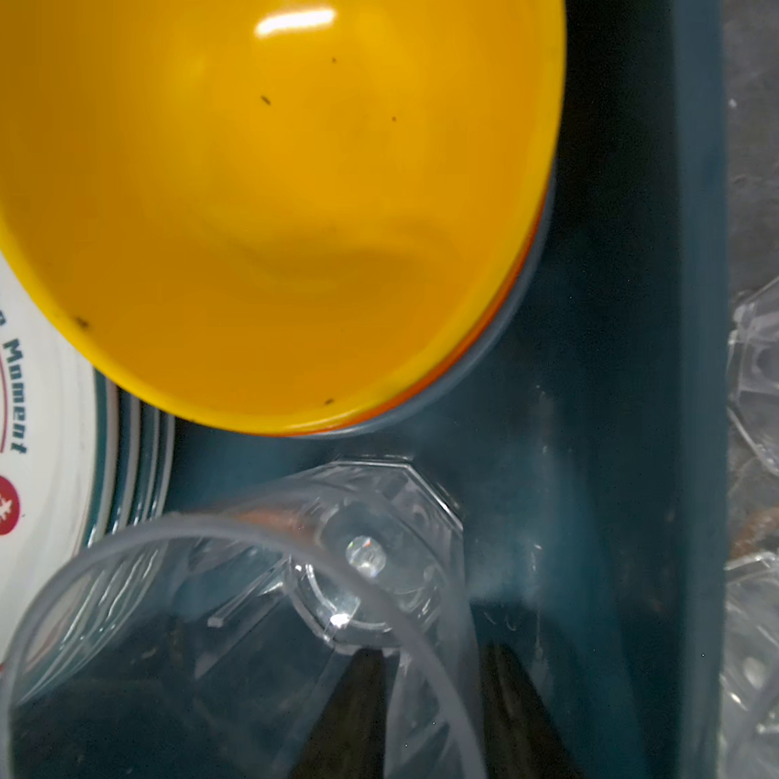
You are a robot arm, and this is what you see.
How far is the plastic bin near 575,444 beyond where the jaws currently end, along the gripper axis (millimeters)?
~54 millimeters
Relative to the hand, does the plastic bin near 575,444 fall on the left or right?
right
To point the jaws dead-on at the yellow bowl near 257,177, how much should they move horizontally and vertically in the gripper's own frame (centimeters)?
left: 4.1 centimeters and up: 8.4 centimeters
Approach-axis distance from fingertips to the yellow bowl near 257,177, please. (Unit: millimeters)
~63 millimeters
